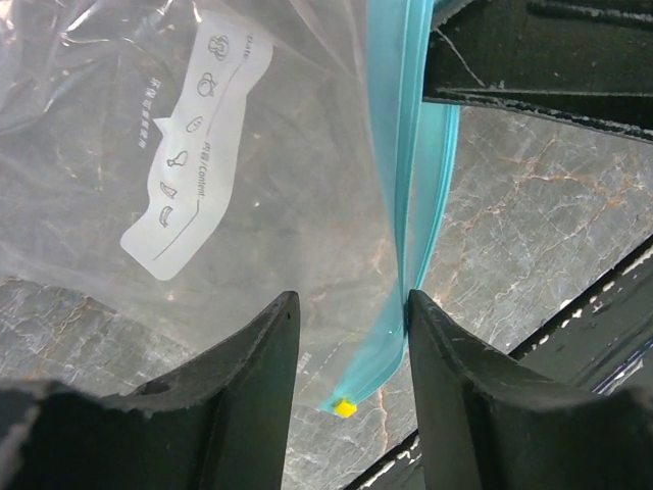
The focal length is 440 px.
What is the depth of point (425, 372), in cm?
11.0
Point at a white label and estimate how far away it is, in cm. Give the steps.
Position in the image: (190, 181)
Endpoints: (162, 139), (236, 160)
Span in the image = sqrt((236 - 162)**2 + (160 - 139)**2) = 77 px
Real span ~ 4.1 cm
Distance from the camera = focal length * real span / span in the image = 440 * 4.1 / 77 = 23.4 cm
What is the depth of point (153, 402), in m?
0.06
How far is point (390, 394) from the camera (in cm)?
28.5
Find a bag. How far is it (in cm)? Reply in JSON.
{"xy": [154, 173], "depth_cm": 24.5}
